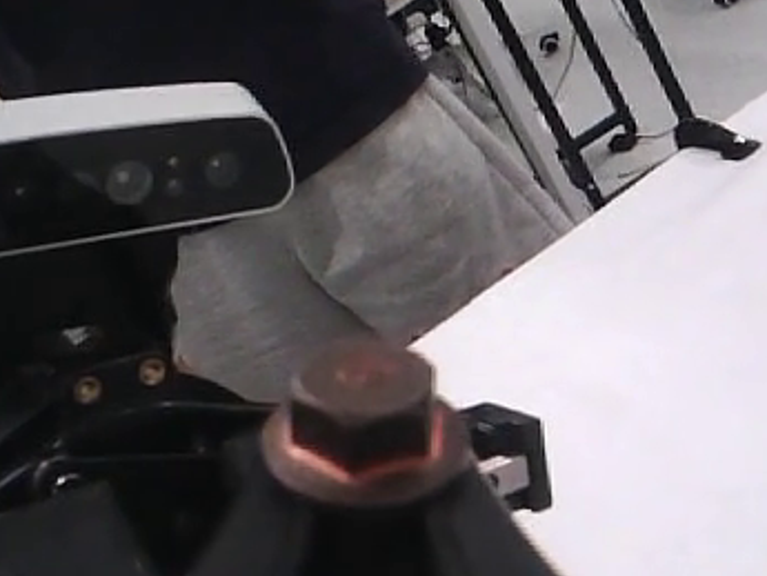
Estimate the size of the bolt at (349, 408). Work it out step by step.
True size ~ 1.4 cm
Edge pixels: (290, 408), (432, 408)
Size in the image = 432 - 290 = 142 px
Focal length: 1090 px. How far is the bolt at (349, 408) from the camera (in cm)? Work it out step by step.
Distance = focal length * true size / size in the image = 1090 * 1.4 / 142 = 10.7 cm
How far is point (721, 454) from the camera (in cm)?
52.3
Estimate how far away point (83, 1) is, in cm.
96.3
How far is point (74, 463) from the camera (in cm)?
18.1
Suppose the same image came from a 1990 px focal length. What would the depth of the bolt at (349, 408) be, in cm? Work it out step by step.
Distance = focal length * true size / size in the image = 1990 * 1.4 / 142 = 19.6 cm
